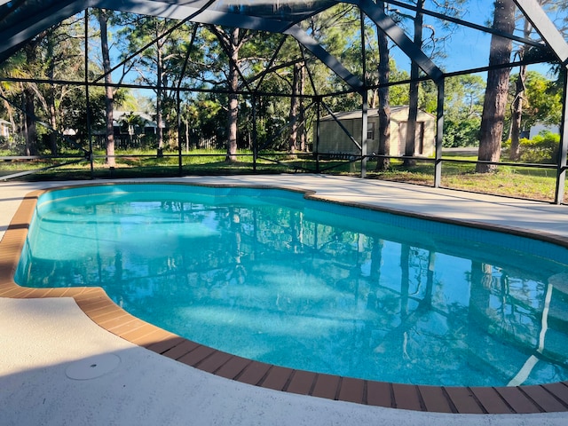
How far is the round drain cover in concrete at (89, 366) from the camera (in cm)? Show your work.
Endpoints: (65, 374), (120, 360)
Real size ≈ 29.8 cm
Size in pixels = √((120 - 65)² + (374 - 360)²) = 57 px
Focal length ≈ 410 px
Depth = focal length × real size / size in pixels = 410 × 29.8 / 57 = 214.4 cm
